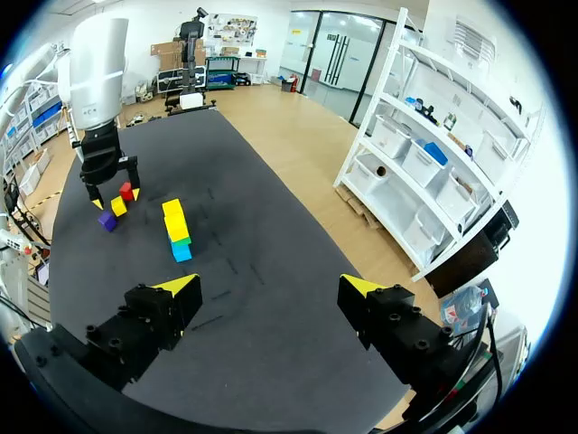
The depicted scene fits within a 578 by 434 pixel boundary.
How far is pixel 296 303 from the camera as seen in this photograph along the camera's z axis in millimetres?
305

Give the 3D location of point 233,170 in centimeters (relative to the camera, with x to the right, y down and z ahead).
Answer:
(-11.7, -10.9, 49.9)

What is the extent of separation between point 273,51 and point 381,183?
3.578 m

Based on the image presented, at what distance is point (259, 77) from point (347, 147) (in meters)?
2.539

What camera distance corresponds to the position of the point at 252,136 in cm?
201.6

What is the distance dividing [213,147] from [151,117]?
2185 mm

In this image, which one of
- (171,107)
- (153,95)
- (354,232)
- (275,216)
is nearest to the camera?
(275,216)

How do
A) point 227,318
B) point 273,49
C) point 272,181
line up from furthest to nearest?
point 273,49
point 272,181
point 227,318

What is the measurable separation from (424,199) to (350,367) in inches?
47.27

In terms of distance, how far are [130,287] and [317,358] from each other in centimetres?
34.9

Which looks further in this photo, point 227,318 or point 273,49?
point 273,49

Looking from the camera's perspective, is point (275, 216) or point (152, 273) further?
point (275, 216)

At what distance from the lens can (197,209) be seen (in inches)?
15.55

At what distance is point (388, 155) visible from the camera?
1.168 m

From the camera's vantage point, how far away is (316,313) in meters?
0.297

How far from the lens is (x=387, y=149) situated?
1153 mm

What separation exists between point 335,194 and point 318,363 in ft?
5.034

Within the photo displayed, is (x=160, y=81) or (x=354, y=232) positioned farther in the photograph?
(x=160, y=81)

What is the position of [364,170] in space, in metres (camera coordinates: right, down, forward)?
(0.690, -0.318, 1.375)

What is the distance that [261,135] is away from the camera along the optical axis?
206.0 cm

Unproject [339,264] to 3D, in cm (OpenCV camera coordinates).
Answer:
(12.9, 11.1, 37.0)

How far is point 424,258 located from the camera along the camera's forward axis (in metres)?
1.140

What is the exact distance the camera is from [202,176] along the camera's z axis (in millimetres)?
463
